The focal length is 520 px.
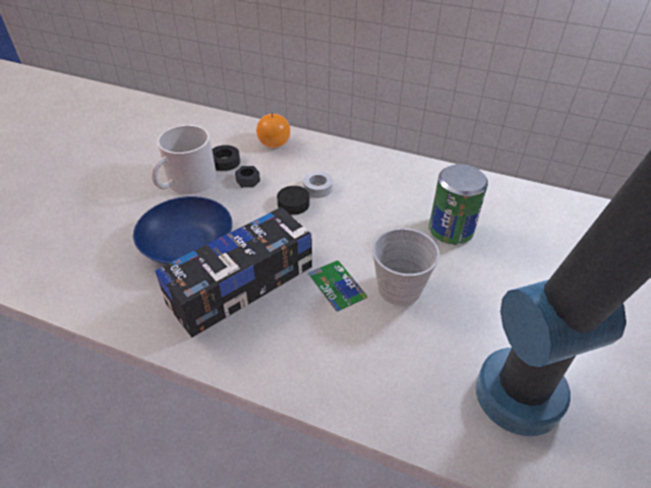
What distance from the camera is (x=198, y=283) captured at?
68.3 cm

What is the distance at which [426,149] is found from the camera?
1.240 metres

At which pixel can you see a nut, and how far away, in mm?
[247, 176], 928 mm

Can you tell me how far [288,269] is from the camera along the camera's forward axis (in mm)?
764

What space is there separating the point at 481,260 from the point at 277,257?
1.054ft

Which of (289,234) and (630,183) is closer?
(630,183)

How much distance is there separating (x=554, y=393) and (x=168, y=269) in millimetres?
506

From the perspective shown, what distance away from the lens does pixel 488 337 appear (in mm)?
713

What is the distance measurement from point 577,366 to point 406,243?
0.904 ft

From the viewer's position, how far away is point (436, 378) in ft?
2.187

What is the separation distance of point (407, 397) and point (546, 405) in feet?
0.525

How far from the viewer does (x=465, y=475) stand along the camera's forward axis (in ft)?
1.907

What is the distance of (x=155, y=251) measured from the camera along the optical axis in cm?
80.9

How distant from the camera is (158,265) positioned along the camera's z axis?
802 mm

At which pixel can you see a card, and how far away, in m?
(338, 286), 0.774 m

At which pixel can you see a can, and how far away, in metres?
(457, 203), 0.775 metres

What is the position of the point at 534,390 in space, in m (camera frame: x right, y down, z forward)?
(0.232, 0.163, 0.581)

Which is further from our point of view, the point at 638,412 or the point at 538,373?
the point at 638,412

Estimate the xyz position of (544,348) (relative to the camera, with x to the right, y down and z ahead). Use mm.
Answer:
(208, 99, 498)

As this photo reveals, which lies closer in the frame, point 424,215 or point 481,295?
point 481,295
